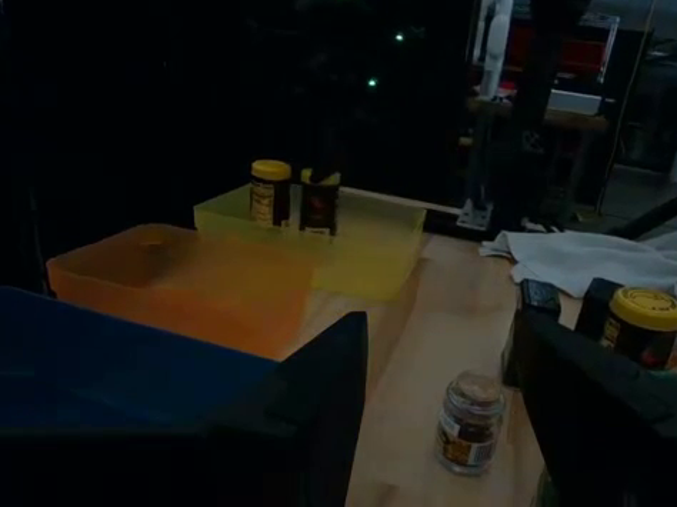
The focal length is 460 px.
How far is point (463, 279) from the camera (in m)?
0.621
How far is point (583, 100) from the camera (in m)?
2.725
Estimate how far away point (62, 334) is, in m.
0.322
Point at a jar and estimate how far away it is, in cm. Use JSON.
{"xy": [474, 400], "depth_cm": 30.3}
